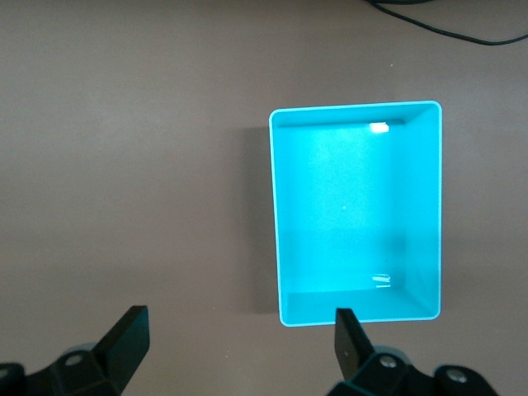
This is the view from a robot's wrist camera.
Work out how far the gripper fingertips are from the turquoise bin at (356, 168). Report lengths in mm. 427 mm
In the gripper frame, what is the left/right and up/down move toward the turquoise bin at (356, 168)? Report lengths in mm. 169 mm to the right and 67 mm up
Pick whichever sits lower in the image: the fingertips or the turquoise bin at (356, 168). the fingertips
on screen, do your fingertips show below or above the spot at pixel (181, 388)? above
